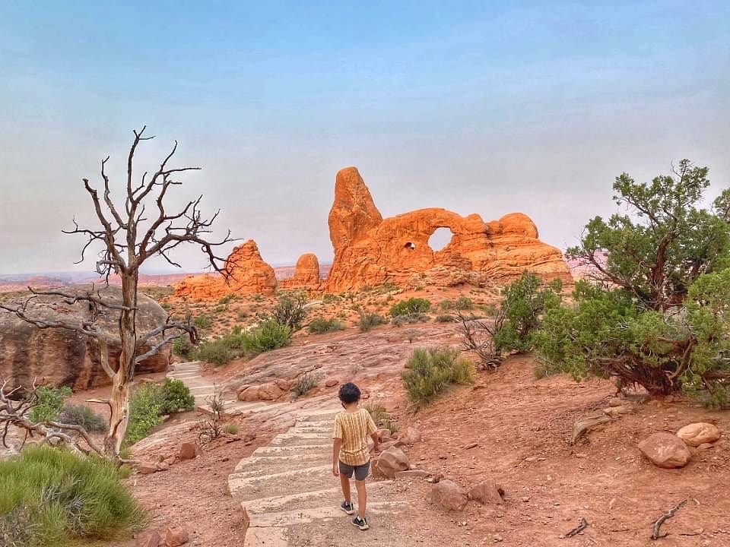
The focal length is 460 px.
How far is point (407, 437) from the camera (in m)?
6.309
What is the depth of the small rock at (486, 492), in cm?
404.3
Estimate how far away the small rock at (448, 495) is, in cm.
404.7
